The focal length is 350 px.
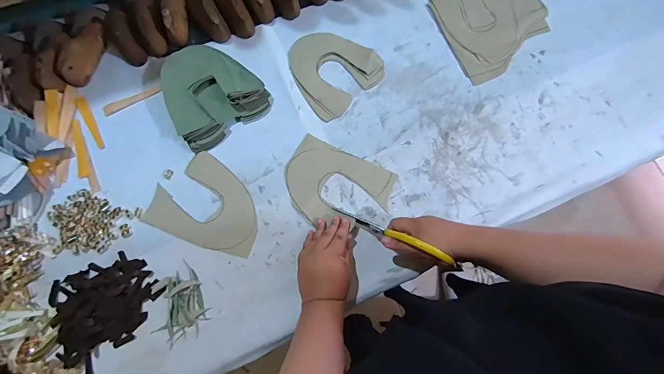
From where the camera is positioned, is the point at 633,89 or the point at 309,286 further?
the point at 633,89

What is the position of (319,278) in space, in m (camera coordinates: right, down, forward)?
(-0.019, 0.133, 0.509)

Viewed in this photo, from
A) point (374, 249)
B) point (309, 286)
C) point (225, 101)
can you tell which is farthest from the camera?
point (225, 101)

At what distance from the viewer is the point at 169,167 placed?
631 mm

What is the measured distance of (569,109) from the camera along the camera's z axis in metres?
0.66

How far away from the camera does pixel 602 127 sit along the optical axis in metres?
0.66

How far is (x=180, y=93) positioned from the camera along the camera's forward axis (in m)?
0.63

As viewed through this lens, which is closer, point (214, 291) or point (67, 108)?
point (214, 291)

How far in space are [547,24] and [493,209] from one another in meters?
0.42

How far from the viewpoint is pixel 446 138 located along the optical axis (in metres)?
0.65

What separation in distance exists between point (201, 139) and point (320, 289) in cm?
33.9

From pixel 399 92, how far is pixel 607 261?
43.5 cm

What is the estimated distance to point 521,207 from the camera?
0.61 meters

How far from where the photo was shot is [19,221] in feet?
1.96

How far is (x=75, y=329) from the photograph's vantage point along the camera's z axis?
541mm

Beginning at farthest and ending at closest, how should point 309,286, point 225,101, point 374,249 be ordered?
1. point 225,101
2. point 374,249
3. point 309,286

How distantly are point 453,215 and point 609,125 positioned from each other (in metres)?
0.36

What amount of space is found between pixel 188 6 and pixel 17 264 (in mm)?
562

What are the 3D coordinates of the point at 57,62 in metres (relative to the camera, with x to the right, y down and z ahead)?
(-0.508, -0.229, 0.644)

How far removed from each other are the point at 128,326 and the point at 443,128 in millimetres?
634

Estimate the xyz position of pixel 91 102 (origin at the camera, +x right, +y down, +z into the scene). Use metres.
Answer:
(-0.463, -0.162, 0.670)

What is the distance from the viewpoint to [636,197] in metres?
1.41

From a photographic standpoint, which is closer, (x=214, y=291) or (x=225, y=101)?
(x=214, y=291)
